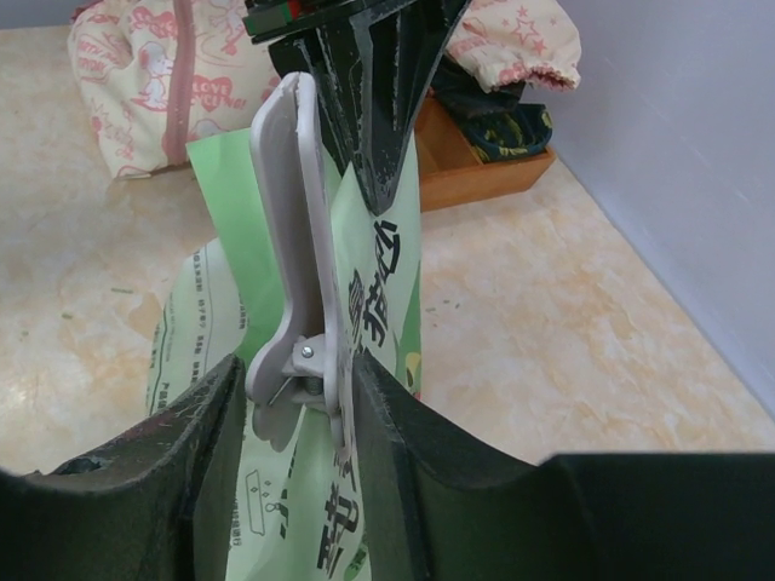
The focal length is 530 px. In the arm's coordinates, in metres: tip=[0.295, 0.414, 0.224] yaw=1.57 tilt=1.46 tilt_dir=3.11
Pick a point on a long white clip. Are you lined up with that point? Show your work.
Long white clip: at (299, 372)
Where the gripper would land if lowered straight down: (302, 366)
Gap right in the picture ≈ -0.001 m
Gap up in the picture ≈ -0.002 m
Picture right, in the arm's axes = (cos(yaw), sin(yaw)) = (cos(1.57), sin(1.57)) = (0.001, 1.000)
Picture up, in the arm's axes = (-sin(yaw), cos(yaw)) = (-1.000, 0.001)
Move = gap right * picture right + gap up * picture up = -0.001 * (0.001, 1.000) + (-0.002) * (-1.000, 0.001) = (0.002, -0.001) m
Target = tip + move = (0.295, 0.414) + (0.002, -0.001) = (0.297, 0.413) m
Length of the move = sqrt(0.002^2 + (-0.001)^2) = 0.002 m
Lined up (within 0.02 m)? 0.002 < 0.02, so yes
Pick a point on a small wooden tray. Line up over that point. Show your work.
Small wooden tray: at (460, 180)
Where the gripper would land if lowered straight down: (302, 366)
Gap right in the picture ≈ 0.174 m
Gap up in the picture ≈ 0.266 m
Picture right, in the arm's axes = (cos(yaw), sin(yaw)) = (cos(1.57), sin(1.57)) = (0.001, 1.000)
Picture up, in the arm's axes = (-sin(yaw), cos(yaw)) = (-1.000, 0.001)
Move = gap right * picture right + gap up * picture up = 0.174 * (0.001, 1.000) + 0.266 * (-1.000, 0.001) = (-0.266, 0.174) m
Target = tip + move = (0.295, 0.414) + (-0.266, 0.174) = (0.029, 0.588) m
Length of the move = sqrt((-0.266)^2 + 0.174^2) = 0.318 m
Lined up before the move (within 0.02 m)? 0.318 >= 0.02, so no
